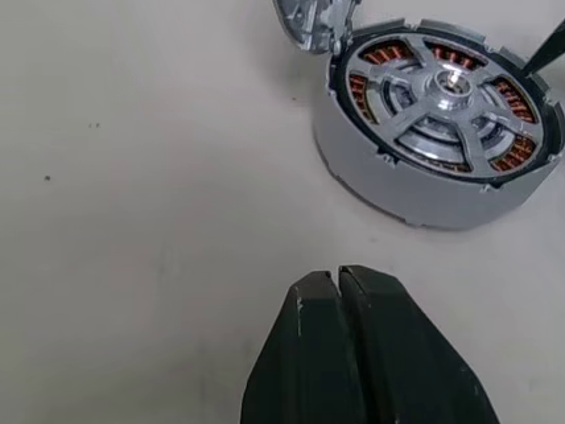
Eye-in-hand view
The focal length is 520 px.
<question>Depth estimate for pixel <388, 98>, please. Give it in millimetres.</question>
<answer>184</answer>
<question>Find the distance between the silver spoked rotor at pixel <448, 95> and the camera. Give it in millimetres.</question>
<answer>185</answer>
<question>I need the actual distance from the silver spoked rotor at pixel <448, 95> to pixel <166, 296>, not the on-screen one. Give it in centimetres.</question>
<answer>11.8</answer>
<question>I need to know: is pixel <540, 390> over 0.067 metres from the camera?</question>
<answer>Yes.</answer>
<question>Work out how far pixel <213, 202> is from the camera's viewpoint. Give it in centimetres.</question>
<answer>17.0</answer>
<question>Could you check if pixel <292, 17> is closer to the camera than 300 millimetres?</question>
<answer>Yes.</answer>
